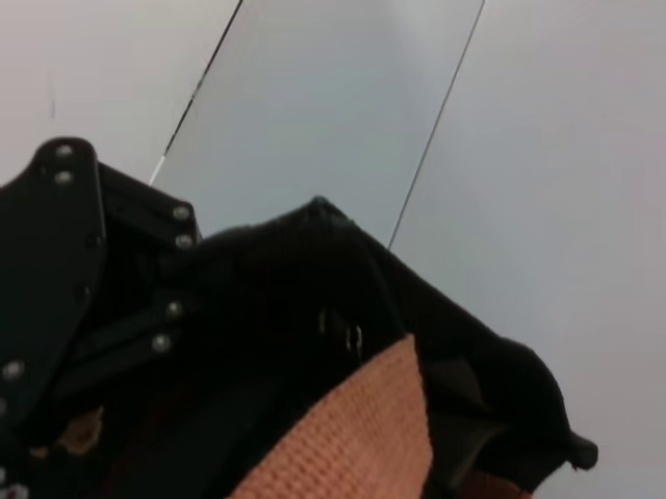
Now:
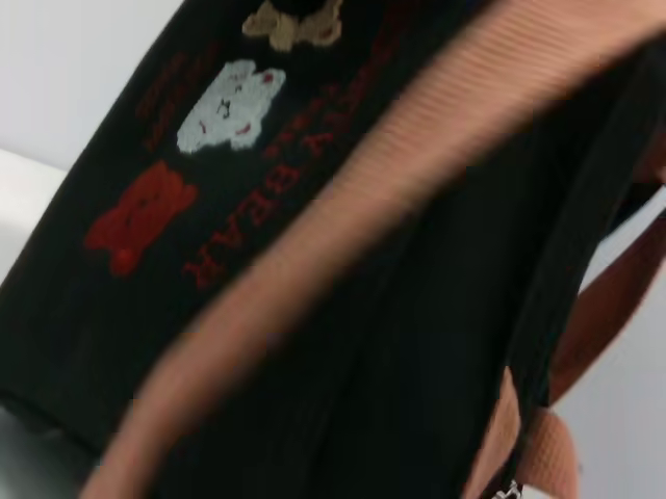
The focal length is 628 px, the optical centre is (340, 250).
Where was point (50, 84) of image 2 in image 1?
out of view
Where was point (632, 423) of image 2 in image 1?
out of view
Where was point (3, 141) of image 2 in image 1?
out of view
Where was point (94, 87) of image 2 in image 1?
out of view
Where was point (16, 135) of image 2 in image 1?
out of view
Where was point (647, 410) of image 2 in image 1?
out of view
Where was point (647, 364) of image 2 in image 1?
out of view
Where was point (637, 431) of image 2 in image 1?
out of view
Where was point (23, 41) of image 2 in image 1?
out of view
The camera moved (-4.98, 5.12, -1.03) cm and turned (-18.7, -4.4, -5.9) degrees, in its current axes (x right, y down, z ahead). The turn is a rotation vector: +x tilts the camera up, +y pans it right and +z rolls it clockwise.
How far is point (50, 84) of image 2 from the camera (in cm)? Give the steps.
In image 1: out of view, so can't triangulate
Estimated depth ≈ 67.7 cm
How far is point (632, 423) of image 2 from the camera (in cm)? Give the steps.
In image 1: out of view, so can't triangulate
Estimated depth ≈ 52.5 cm
